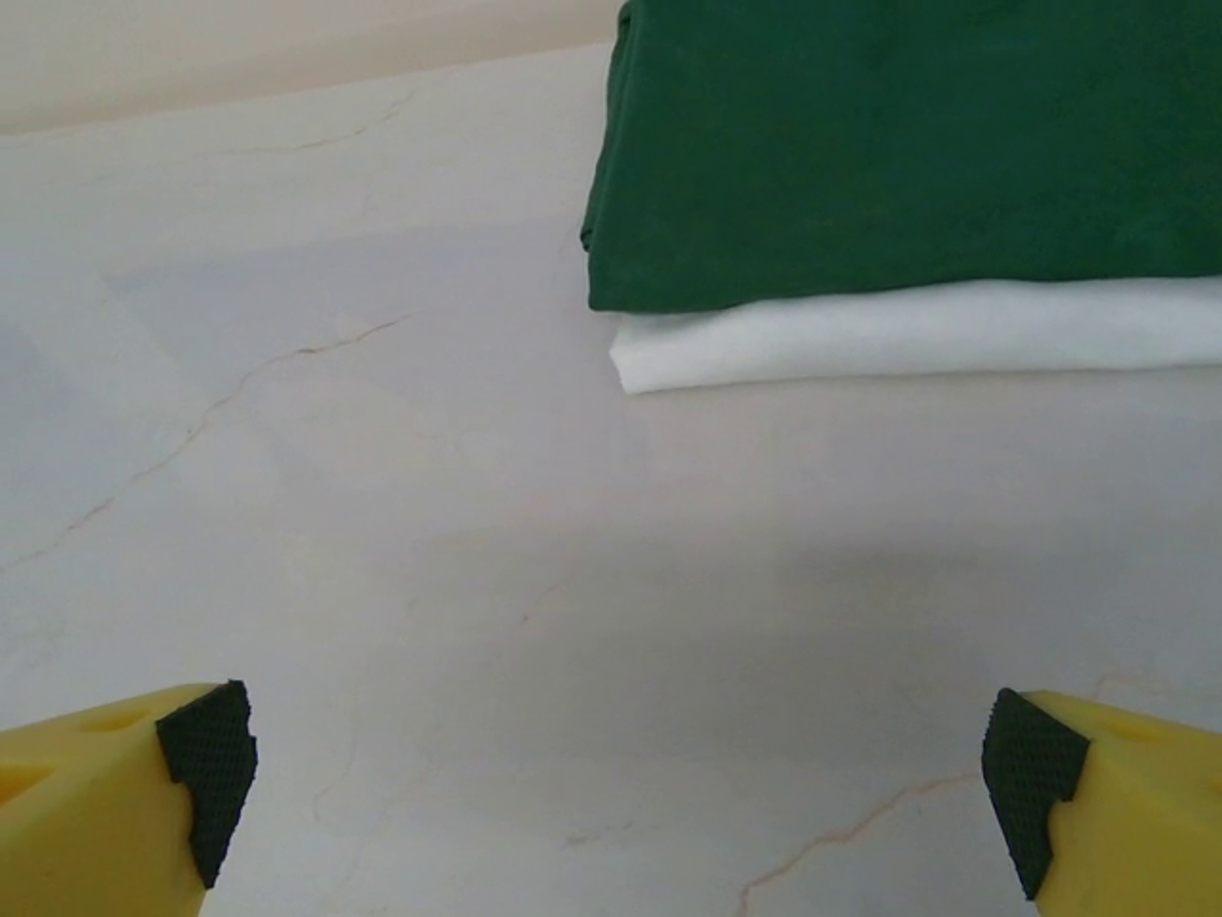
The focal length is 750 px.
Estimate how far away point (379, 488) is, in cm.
25.9
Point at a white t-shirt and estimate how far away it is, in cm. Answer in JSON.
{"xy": [896, 333], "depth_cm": 24.3}
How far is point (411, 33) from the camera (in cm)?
43.5
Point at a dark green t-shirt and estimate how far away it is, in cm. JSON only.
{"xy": [917, 142], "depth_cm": 26.3}
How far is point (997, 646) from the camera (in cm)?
19.2
